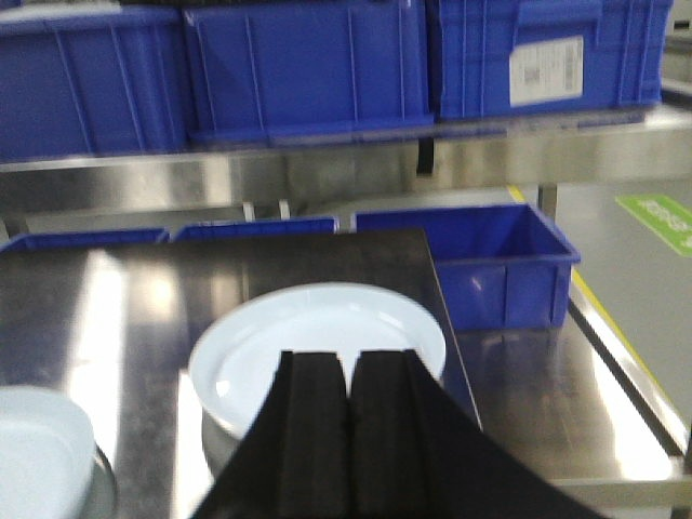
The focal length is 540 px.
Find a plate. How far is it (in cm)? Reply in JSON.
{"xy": [347, 319], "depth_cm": 44.5}
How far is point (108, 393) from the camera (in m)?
0.393
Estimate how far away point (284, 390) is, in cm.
10.1
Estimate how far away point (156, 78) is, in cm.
66.7
